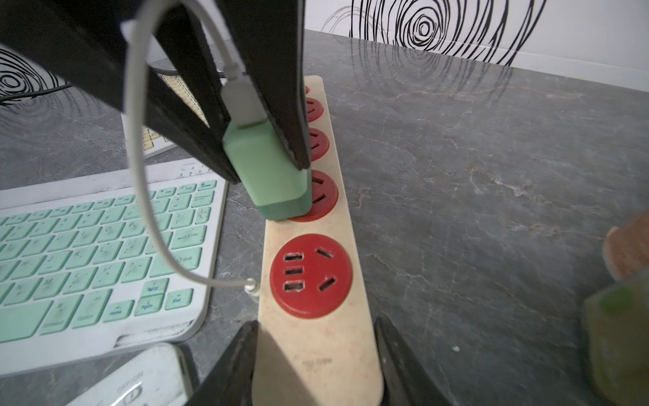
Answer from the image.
Prompt: Tell me the sideways offset of the power strip seen at (316, 365) relative to the end effector.
Response: left by 1 millimeter

